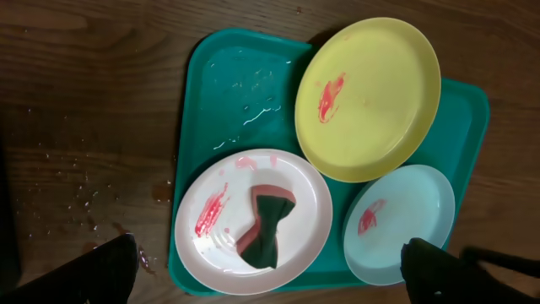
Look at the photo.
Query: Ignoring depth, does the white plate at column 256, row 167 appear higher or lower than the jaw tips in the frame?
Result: higher
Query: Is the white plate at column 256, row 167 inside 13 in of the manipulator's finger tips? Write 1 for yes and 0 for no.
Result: 1
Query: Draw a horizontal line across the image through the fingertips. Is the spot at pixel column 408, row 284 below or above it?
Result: below
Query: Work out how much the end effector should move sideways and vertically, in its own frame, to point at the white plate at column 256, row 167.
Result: left 0.7 in, down 3.2 in
